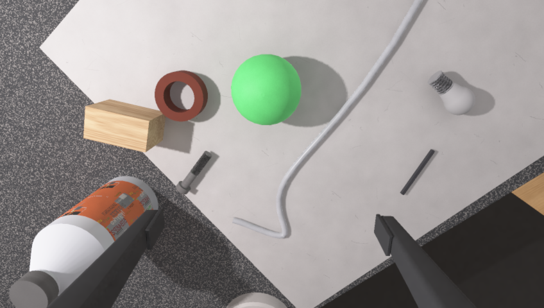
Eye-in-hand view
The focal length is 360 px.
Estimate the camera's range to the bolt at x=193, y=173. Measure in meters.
0.399
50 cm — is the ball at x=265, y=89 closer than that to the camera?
yes
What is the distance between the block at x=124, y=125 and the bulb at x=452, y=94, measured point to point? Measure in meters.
0.316
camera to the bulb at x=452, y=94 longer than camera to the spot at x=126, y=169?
no
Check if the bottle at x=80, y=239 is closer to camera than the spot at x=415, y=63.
yes
